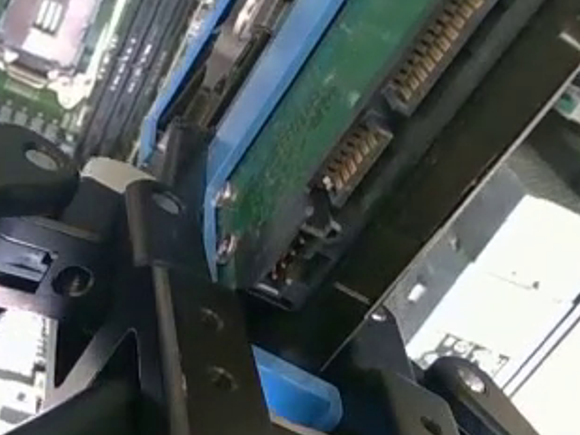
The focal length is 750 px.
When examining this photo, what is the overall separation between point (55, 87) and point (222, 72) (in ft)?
1.117

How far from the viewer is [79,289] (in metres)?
0.109

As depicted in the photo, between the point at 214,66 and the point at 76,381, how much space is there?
0.272ft

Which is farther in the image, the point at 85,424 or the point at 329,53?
the point at 329,53

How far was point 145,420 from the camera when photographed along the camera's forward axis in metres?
0.080

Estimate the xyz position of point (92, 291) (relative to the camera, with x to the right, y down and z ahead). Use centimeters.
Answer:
(-3.0, 1.1, 10.9)

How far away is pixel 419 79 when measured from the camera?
0.102 m

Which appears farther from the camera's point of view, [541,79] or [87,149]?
[87,149]

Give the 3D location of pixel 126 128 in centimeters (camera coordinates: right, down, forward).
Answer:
(-10.8, -5.9, 48.4)

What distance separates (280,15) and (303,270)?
0.054 meters

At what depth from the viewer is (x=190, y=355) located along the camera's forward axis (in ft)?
0.275

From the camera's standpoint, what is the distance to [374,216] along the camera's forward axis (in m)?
0.110

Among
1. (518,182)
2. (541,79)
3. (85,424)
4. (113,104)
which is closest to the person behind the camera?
(85,424)

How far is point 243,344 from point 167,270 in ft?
0.047

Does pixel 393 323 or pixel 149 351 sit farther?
pixel 393 323

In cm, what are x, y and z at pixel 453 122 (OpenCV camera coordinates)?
(2.2, -1.3, 10.4)

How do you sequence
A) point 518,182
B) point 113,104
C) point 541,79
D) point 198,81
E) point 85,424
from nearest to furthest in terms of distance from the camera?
point 85,424
point 541,79
point 198,81
point 518,182
point 113,104

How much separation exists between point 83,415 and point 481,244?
13.16 inches

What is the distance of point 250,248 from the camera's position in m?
0.119

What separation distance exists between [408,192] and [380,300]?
18 mm

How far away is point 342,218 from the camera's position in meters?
0.111

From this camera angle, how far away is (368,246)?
0.366ft

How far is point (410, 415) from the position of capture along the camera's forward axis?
0.325 ft
